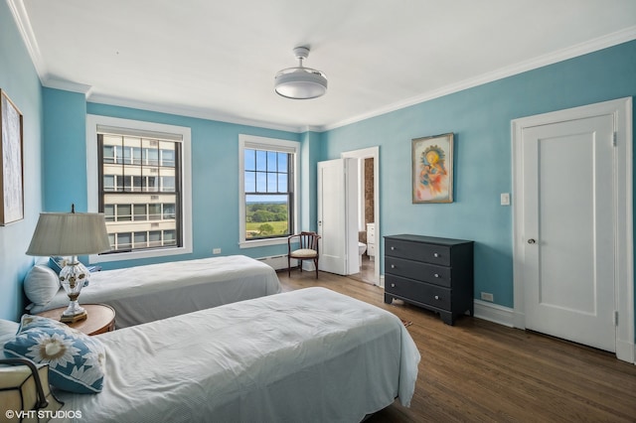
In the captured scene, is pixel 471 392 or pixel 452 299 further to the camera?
pixel 452 299

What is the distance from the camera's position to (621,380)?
2264 millimetres

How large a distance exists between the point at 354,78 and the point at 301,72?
99 cm

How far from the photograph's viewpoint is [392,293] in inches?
157

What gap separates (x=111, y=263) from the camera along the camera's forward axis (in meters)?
4.09

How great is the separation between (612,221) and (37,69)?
5.52m

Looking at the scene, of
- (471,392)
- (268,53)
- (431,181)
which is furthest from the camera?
(431,181)

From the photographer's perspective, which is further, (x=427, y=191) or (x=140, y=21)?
(x=427, y=191)

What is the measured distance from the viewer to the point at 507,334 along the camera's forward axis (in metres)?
3.10

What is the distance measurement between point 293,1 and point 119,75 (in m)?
2.35

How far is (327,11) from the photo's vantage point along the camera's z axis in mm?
2250

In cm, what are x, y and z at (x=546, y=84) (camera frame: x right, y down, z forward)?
(223, -124, 304)

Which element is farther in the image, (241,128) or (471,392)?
(241,128)

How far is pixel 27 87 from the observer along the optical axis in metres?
2.66

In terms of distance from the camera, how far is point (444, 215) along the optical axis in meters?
3.93

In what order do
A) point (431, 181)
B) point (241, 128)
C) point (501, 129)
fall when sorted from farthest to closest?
point (241, 128) > point (431, 181) > point (501, 129)

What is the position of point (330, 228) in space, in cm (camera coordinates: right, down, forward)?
(23, 32, 564)

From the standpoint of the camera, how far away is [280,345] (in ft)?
5.15

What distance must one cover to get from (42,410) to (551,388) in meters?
2.86

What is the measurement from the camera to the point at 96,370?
1.21m

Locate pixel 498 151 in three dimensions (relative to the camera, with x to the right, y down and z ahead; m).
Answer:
(1.98, -0.66, 3.40)

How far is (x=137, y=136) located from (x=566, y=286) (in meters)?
5.31

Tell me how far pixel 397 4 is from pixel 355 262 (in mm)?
4156
